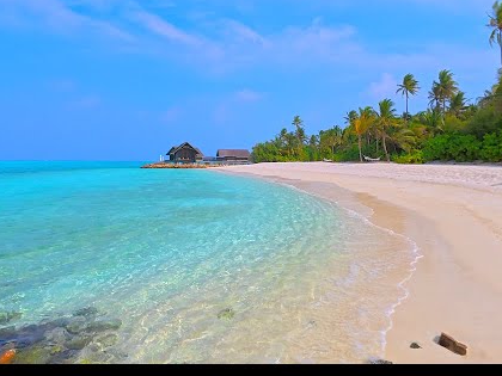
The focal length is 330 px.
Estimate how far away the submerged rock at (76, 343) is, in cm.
387.1
